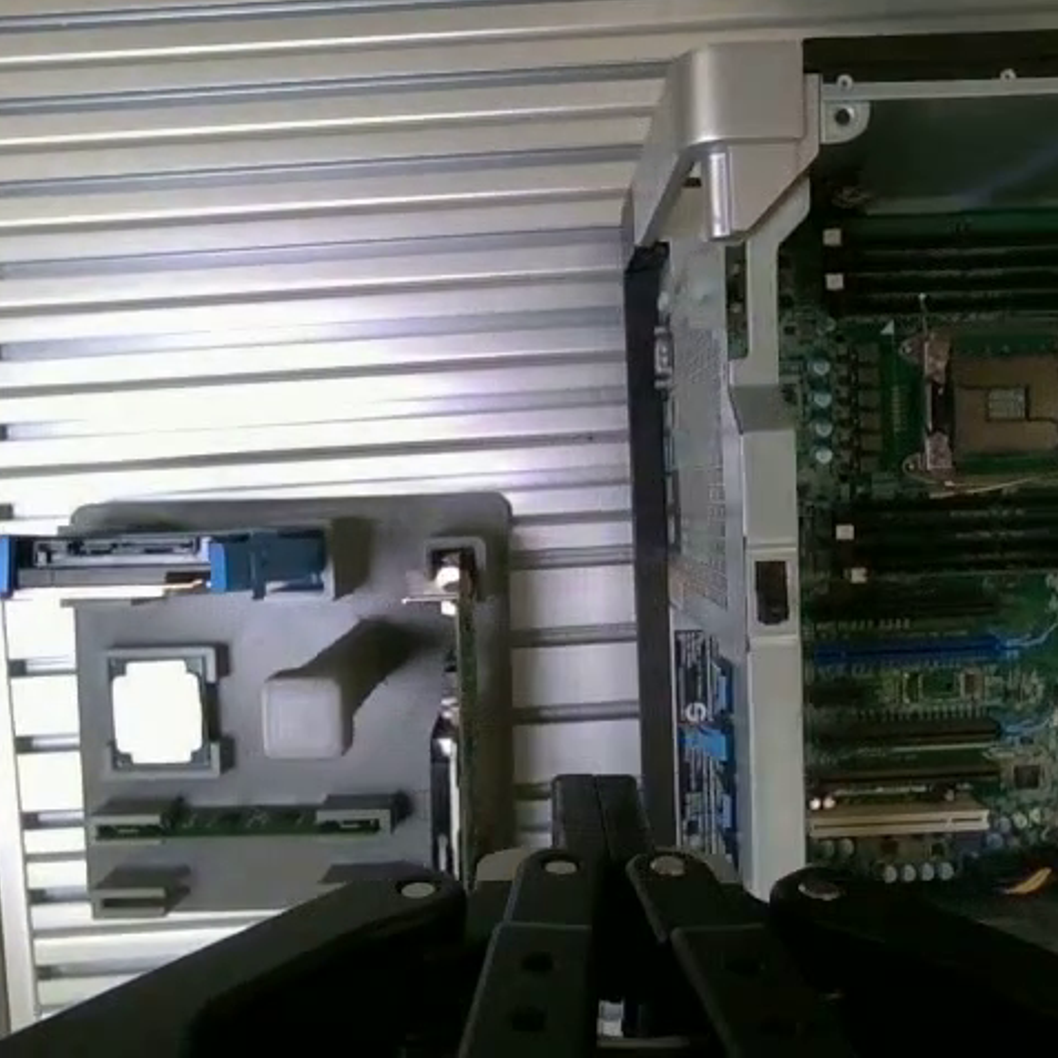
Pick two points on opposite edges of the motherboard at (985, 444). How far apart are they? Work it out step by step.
True span ≈ 31.2 cm
Edge pixels: (983, 216), (991, 866)
Span in the image = √((991 - 983)² + (866 - 216)²) = 650 px
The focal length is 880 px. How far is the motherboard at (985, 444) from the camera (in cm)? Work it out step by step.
Depth = focal length × true span / span in the image = 880 × 31.2 / 650 = 42.2 cm
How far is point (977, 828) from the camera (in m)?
0.409
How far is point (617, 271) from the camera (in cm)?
43.1
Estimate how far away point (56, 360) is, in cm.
43.7
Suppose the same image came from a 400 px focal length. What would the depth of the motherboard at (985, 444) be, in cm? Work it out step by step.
Depth = focal length × true span / span in the image = 400 × 31.2 / 650 = 19.2 cm
